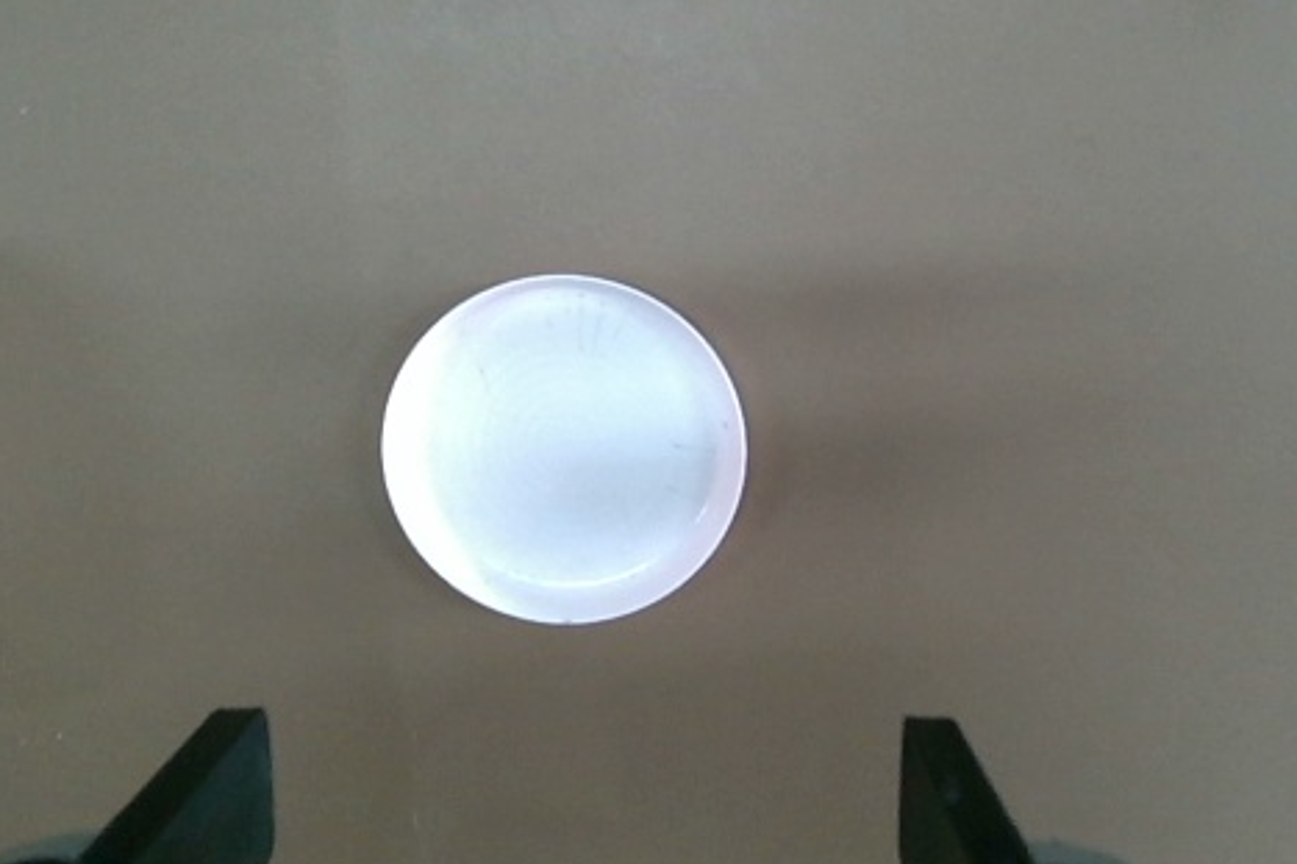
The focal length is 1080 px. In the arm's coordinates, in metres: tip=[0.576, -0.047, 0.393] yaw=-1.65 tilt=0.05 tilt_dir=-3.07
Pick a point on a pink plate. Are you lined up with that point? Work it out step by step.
Pink plate: pixel (565, 451)
Going straight down, the gripper lands at: (633, 340)
Gap right in the picture ≈ -0.036 m
Gap up in the picture ≈ -0.059 m
Picture right, in the arm's axes = (cos(yaw), sin(yaw)) = (cos(-1.65), sin(-1.65)) = (-0.079, -0.997)
Picture up, in the arm's axes = (-sin(yaw), cos(yaw)) = (0.997, -0.079)
Move = gap right * picture right + gap up * picture up = -0.036 * (-0.079, -0.997) + (-0.059) * (0.997, -0.079) = (-0.056, 0.041) m
Goal = tip + move = (0.576, -0.047) + (-0.056, 0.041) = (0.520, -0.006) m
Distance to move = sqrt((-0.056)^2 + 0.041^2) = 0.069 m
Lined up (within 0.02 m)? 0.069 >= 0.02, so no
